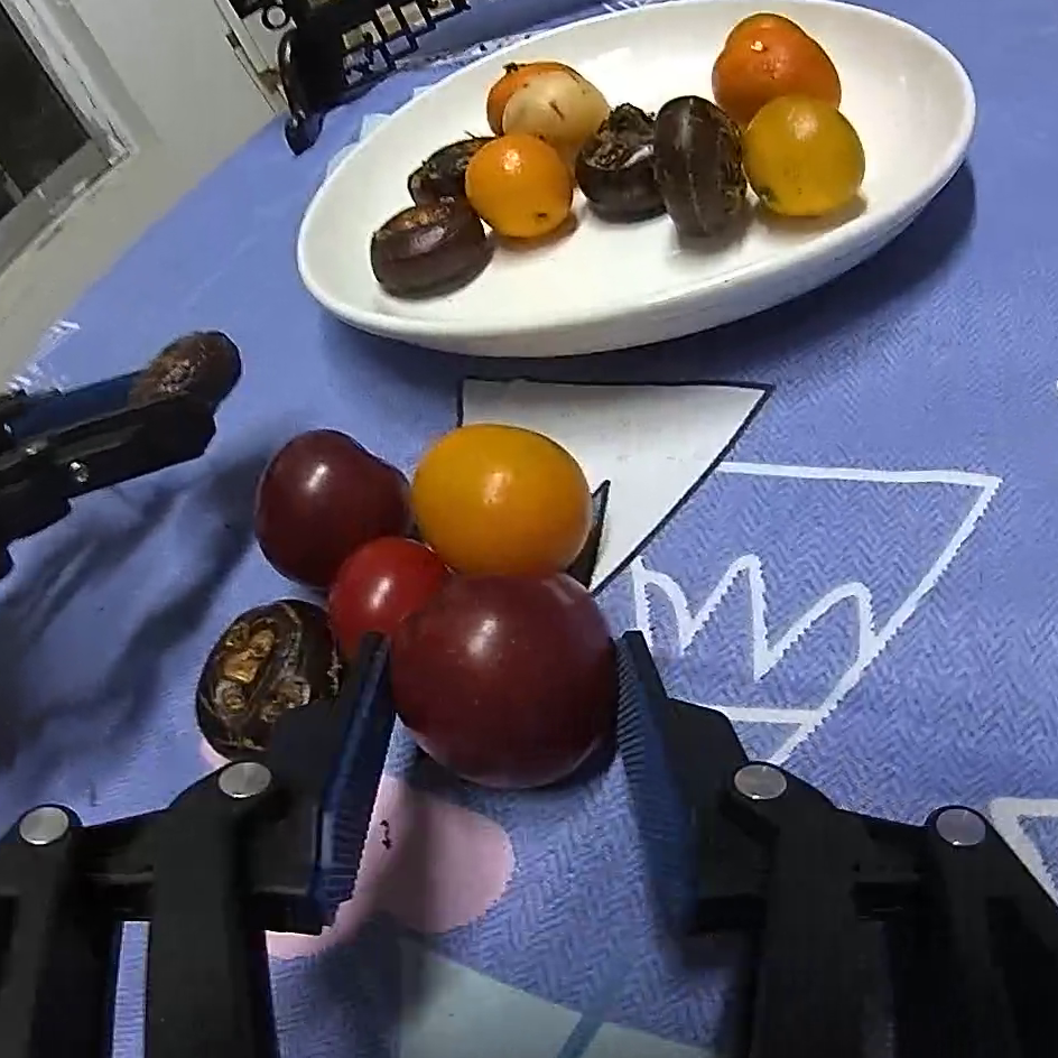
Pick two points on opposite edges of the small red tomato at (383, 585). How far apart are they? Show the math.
True size ~ 2.7 cm
Opposite edges: (332, 633), (425, 546)
Size in the image = sqrt((425 - 332)**2 + (633 - 546)**2) = 127 px
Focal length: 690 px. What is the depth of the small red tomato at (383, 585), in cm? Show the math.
Distance from the camera = focal length * true size / size in the image = 690 * 2.7 / 127 = 14.7 cm
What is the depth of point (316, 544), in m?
0.151
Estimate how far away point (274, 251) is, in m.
0.346
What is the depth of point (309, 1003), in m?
0.103
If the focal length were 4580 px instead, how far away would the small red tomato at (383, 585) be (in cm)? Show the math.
Distance from the camera = focal length * true size / size in the image = 4580 * 2.7 / 127 = 97.4 cm
